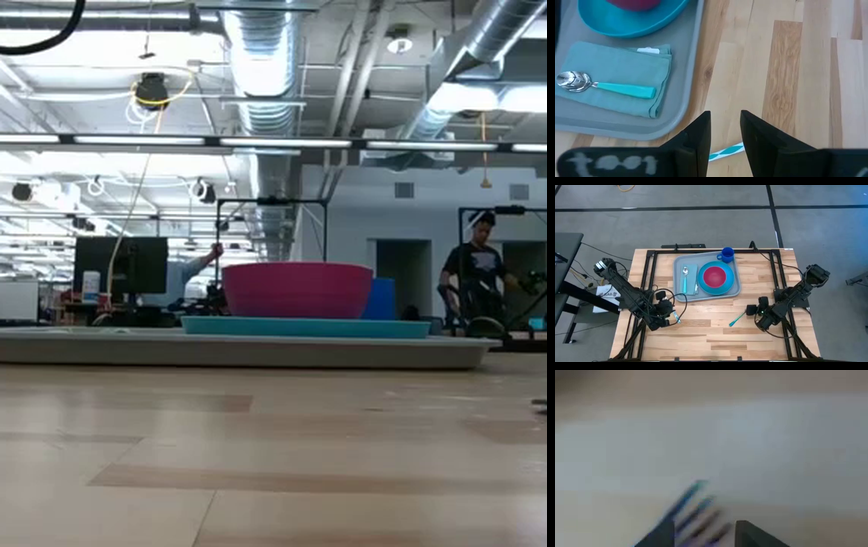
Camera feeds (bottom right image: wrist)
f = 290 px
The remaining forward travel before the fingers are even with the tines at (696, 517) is 2.4cm.
